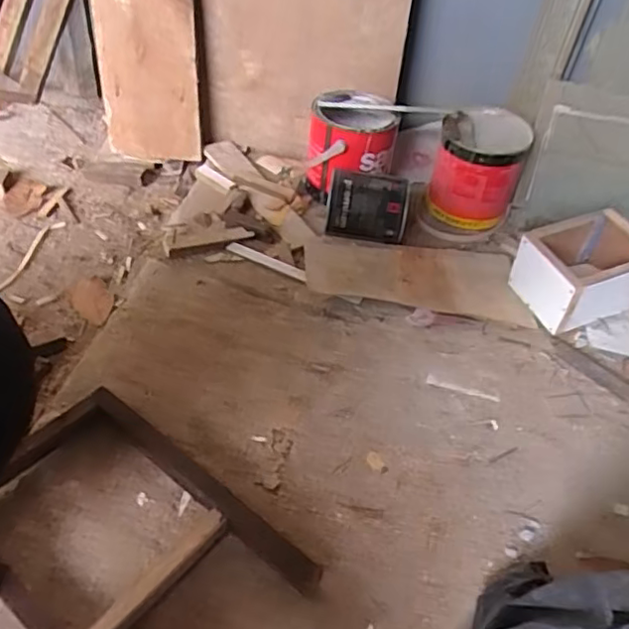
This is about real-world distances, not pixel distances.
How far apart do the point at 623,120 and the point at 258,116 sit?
65.2cm

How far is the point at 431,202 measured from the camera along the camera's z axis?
1075mm

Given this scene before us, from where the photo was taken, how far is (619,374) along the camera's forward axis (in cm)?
84.4

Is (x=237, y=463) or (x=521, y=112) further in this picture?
(x=521, y=112)

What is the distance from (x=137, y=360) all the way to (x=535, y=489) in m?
0.517

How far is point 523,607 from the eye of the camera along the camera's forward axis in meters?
0.533

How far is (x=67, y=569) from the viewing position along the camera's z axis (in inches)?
22.86

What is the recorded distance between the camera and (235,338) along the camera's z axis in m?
0.828

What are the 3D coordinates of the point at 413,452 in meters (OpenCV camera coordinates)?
(0.119, 0.166, 0.716)

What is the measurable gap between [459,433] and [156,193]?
718mm

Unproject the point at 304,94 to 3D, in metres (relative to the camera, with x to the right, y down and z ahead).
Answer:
(-0.020, -0.417, 1.146)

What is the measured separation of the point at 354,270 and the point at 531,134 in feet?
1.310

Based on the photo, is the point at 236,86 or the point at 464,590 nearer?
the point at 464,590

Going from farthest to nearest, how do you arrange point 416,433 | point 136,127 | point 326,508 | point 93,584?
1. point 136,127
2. point 416,433
3. point 326,508
4. point 93,584

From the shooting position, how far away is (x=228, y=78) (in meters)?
1.121

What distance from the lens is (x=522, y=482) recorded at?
0.706 metres

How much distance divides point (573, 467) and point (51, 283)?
2.606ft

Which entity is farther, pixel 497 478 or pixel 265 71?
pixel 265 71

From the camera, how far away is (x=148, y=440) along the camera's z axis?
675mm

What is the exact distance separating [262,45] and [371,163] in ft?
1.028

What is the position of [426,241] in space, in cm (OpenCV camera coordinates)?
(19.3, -12.6, 103.7)

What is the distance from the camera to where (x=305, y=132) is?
3.735ft

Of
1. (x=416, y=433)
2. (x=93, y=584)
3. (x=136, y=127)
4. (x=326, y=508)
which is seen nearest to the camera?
(x=93, y=584)
